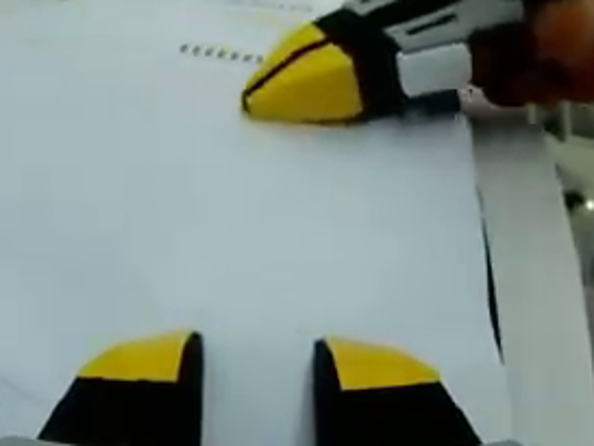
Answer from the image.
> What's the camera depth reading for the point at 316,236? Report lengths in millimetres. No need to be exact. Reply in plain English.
It's roughly 164 mm from the lens.
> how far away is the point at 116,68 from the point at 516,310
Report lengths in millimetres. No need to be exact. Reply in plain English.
Roughly 235 mm in a straight line.
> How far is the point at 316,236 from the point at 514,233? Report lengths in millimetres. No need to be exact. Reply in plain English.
That's roughly 86 mm.
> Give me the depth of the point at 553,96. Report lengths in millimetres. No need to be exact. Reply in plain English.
224 mm or so.
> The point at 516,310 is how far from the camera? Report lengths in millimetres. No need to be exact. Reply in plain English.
Its depth is about 150 mm.
